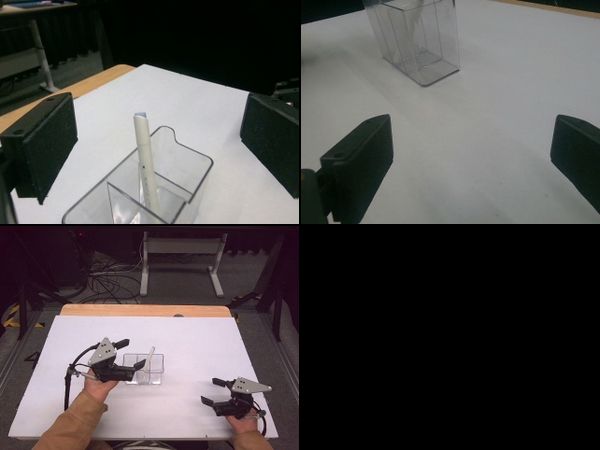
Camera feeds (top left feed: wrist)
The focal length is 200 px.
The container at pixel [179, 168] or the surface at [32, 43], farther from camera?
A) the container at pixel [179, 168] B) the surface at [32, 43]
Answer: B
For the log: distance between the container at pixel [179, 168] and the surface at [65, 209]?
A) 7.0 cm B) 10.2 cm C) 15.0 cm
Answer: C
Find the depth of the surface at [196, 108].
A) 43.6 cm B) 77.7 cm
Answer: A
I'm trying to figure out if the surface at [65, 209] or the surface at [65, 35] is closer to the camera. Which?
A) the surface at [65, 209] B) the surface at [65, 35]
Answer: A
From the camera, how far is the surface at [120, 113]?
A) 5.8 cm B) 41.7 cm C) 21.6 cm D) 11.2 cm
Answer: B
